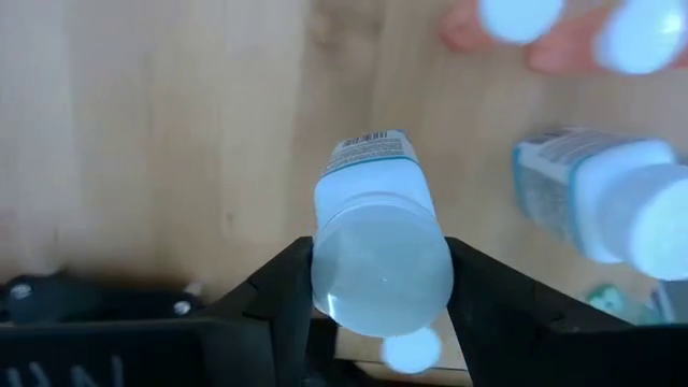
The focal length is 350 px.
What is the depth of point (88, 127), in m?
0.229
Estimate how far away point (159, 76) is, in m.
0.221
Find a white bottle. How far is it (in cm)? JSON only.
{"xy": [600, 182], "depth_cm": 13.5}
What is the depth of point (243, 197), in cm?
24.7
